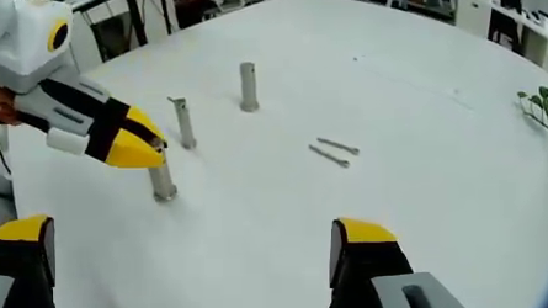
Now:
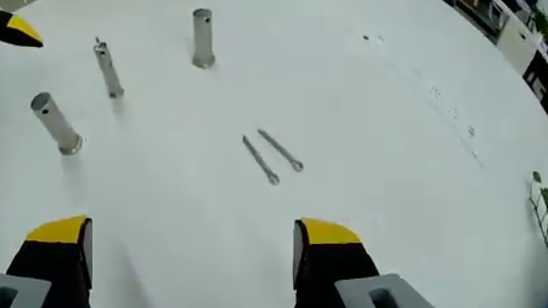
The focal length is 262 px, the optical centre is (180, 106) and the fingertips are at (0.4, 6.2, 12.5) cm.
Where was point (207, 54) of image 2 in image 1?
[253, 100]
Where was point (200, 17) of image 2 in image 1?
[246, 69]
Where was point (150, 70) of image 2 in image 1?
[210, 123]
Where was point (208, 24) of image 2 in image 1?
[253, 73]
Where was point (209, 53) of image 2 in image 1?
[255, 99]
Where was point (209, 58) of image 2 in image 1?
[255, 103]
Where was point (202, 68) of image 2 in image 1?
[251, 112]
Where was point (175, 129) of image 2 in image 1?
[255, 157]
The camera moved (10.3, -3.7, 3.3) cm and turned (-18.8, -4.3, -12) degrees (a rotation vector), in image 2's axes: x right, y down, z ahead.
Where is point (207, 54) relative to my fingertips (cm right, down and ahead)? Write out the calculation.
Match in image 1: (253, 100)
Lens distortion: small
Corrected for the turn = (253, 100) rotated by (18.8, 4.3, 12) degrees = (288, 29)
Disparity in x = 288 - 207 = 81 px
Pixels from centre = 288 - 180 = 108 px
Depth = (focal length × move right - pixels from centre × move ahead) / disparity = (262 × 10.3 - 108 × 3.3) / 81 = (2698.6 - 356.4) / 81 = 2342.2 / 81 = 28.9 cm
Right of the camera = (x - centre x) × depth / focal length = (207 - 180) × 28.9 / 262 = 3.0 cm
Down from the camera = (y - centre y) × depth / focal length = (54 - 106) × 28.9 / 262 = -5.7 cm
Offset = (right, down, depth) - fingertips = (3.0, -5.7, 28.9) - (0.4, 6.2, 12.5) = (2.6, -11.9, 16.4) cm
Between the fingers? no
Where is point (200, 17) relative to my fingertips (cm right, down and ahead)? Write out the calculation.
Match in image 1: (246, 69)
Lens distortion: small
Corrected for the turn = (246, 69) rotated by (18.8, 4.3, 12) degrees = (292, -8)
Disparity in x = 292 - 200 = 92 px
Pixels from centre = 292 - 180 = 112 px
Depth = (focal length × move right - pixels from centre × move ahead) / disparity = (262 × 10.3 - 112 × 3.3) / 92 = (2698.6 - 369.6) / 92 = 2329 / 92 = 25.3 cm
Right of the camera ≈ 2.0 cm
Down from the camera ≈ -9.0 cm
Offset = (right, down, depth) - fingertips = (2.0, -9.0, 25.3) - (0.4, 6.2, 12.5) = (1.6, -15.2, 12.8) cm
Between the fingers? no
